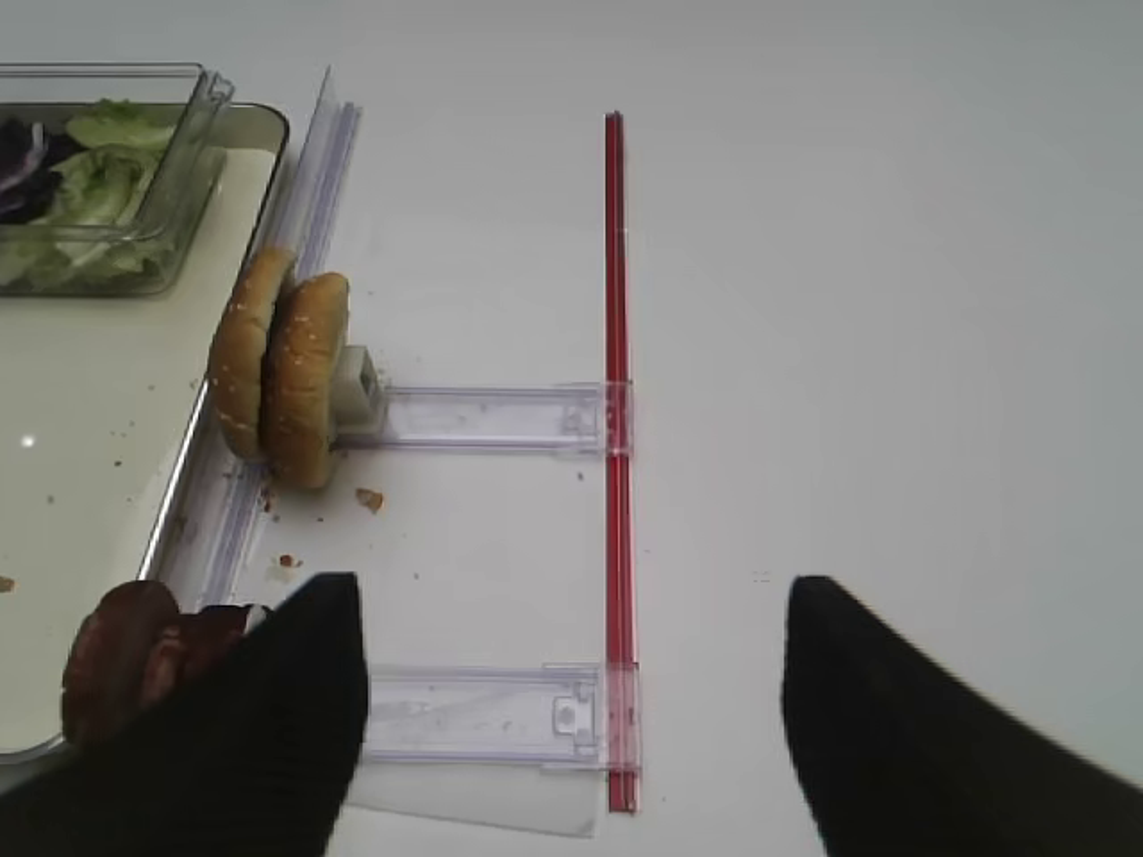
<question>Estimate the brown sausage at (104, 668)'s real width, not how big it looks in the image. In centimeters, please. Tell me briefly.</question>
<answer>About 2.2 cm, judging by the image.</answer>
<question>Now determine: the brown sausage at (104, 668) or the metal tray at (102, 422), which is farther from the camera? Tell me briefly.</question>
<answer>the metal tray</answer>
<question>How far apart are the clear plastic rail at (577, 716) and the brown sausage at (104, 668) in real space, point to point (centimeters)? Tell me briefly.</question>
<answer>Best guess: 16.1 cm.</answer>
